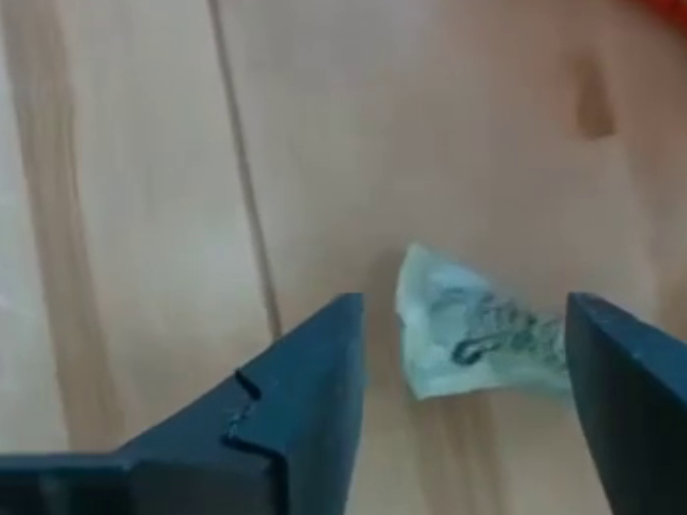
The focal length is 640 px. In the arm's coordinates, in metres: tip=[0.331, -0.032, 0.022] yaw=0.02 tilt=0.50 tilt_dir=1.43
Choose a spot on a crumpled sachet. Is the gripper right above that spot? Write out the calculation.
Crumpled sachet: at (475, 346)
Spot straight below the gripper: (460, 322)
Gap right in the picture ≈ 0.003 m
Gap up in the picture ≈ -0.005 m
Picture right, in the arm's axes = (cos(yaw), sin(yaw)) = (cos(0.02), sin(0.02)) = (1.000, 0.020)
Picture up, in the arm's axes = (-sin(yaw), cos(yaw)) = (-0.020, 1.000)
Move = gap right × picture right + gap up × picture up = 0.003 × (1.000, 0.020) + (-0.005) × (-0.020, 1.000) = (0.003, -0.005) m
New position = tip + move = (0.331, -0.032) + (0.003, -0.005) = (0.334, -0.037) m
Length of the move = √(0.003² + (-0.005)²) = 0.006 m
Lined up (within 0.02 m)? 0.006 < 0.02, so yes
